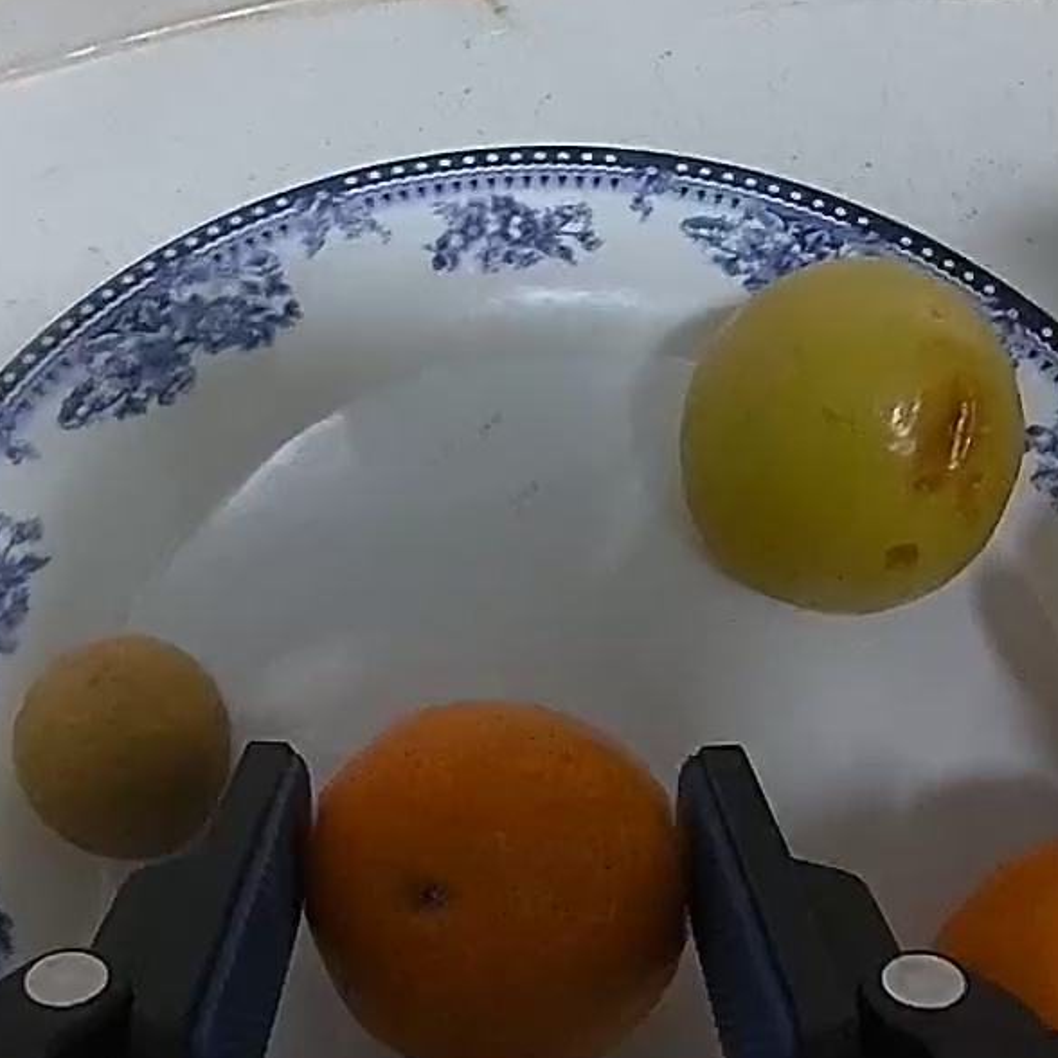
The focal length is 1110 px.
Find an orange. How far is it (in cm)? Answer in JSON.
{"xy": [490, 859], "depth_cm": 9.8}
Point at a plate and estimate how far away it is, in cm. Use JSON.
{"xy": [360, 445], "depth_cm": 16.8}
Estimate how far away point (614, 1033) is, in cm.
10.2
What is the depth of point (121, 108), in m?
0.222
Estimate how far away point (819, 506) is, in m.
0.130
